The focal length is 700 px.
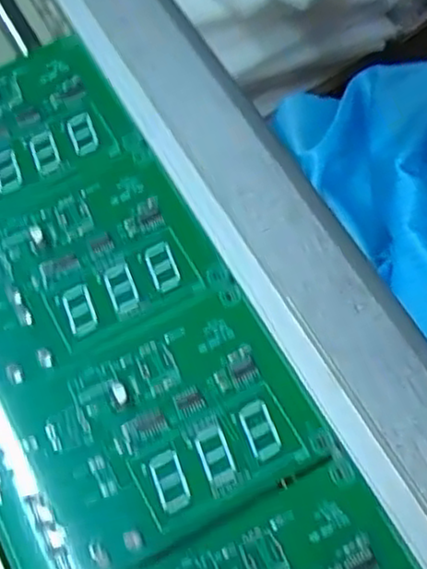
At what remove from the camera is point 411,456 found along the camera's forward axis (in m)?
0.25

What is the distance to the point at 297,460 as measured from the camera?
0.863 ft

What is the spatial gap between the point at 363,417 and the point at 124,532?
0.10m

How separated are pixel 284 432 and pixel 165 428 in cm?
4.5

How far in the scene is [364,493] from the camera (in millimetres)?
259

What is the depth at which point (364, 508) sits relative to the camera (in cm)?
25.6

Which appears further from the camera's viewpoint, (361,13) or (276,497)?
(361,13)

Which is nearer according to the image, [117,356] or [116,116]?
[117,356]

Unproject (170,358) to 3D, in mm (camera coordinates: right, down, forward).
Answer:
(-17, 29, 277)

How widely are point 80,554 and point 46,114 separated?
0.19 m

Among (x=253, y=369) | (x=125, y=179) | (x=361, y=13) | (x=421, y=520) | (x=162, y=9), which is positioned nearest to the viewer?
(x=421, y=520)

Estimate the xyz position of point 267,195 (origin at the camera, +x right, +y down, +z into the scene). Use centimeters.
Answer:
(2.2, -3.6, 29.1)

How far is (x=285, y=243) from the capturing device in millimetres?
282

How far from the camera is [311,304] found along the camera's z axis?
0.892ft

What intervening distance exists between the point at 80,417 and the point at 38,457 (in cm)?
2.2

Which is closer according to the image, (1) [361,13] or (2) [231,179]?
(2) [231,179]

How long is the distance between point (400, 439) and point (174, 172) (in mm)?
141

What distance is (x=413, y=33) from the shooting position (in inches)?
32.94

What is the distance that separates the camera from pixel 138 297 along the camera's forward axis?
0.943 feet

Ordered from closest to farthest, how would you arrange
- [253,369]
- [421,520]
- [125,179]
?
[421,520] < [253,369] < [125,179]

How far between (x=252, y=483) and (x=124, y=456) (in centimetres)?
4.8

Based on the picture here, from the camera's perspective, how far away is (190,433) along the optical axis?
266mm

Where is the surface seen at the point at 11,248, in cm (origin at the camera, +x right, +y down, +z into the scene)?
(-8.7, -1.5, 29.6)
